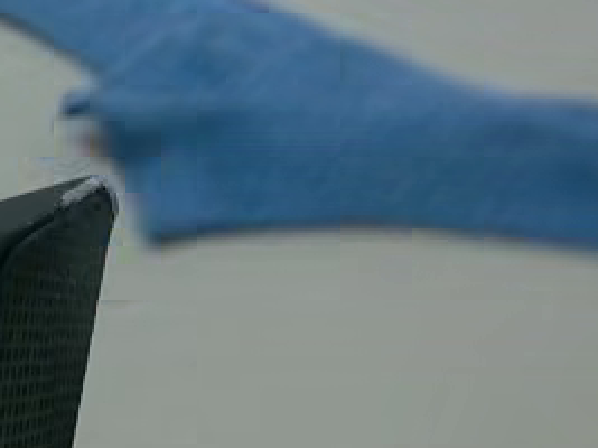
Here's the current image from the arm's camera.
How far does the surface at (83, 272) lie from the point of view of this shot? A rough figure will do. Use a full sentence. In this image, the depth of the surface at (83, 272) is roughly 9 centimeters.
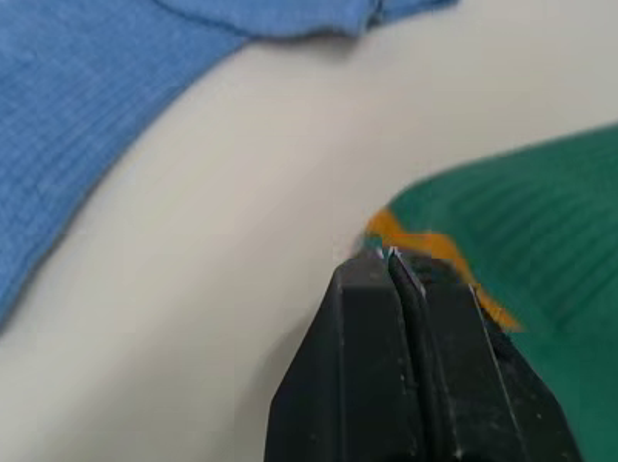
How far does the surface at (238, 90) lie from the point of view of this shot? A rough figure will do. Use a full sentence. In this image, the depth of the surface at (238, 90) is roughly 17 centimeters.
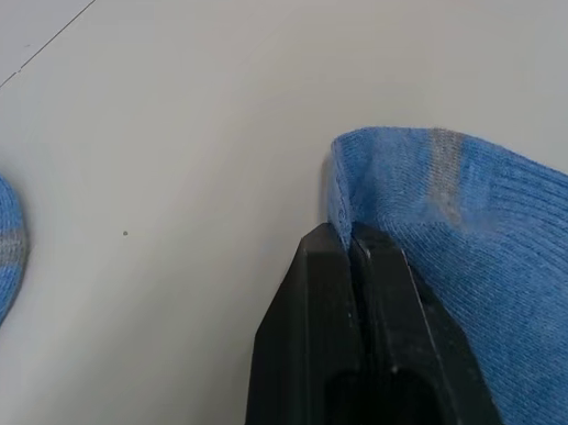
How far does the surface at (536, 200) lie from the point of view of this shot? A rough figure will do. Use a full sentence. In this image, the depth of the surface at (536, 200) is roughly 10 centimeters.
